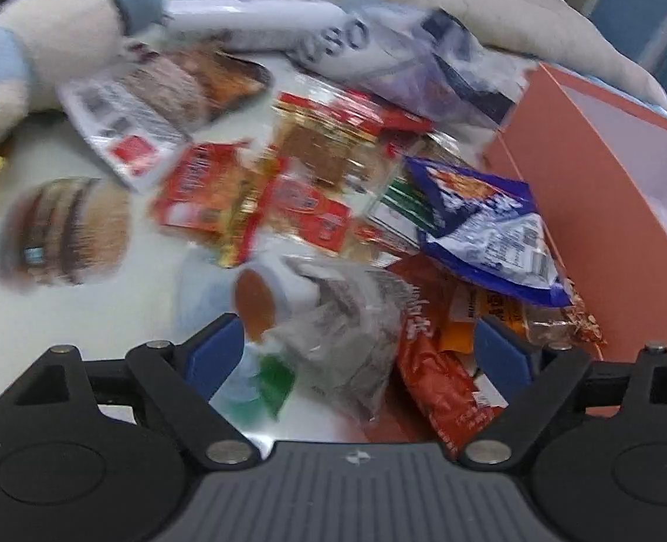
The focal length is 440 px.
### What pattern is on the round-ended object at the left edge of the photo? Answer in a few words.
Brown and tan stripes

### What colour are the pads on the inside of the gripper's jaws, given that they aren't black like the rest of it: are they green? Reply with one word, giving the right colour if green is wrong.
Blue

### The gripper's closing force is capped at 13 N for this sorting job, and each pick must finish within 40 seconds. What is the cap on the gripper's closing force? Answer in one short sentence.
The closing force is capped at 13 N.

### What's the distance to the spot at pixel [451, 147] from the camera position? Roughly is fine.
about 16 inches

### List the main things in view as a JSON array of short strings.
["black gripper", "shiny snack-style packets", "crinkled plastic bag", "pinkish box", "striped brown object", "white surface"]

